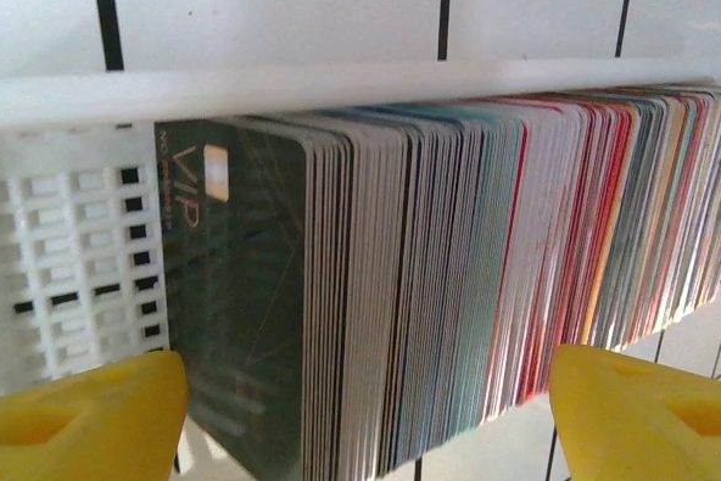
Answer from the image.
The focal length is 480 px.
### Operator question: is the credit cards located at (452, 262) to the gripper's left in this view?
No.

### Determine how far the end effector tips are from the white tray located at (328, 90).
6 centimetres.

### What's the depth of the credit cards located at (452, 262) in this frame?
11 centimetres.

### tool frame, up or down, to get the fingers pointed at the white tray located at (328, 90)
Up.

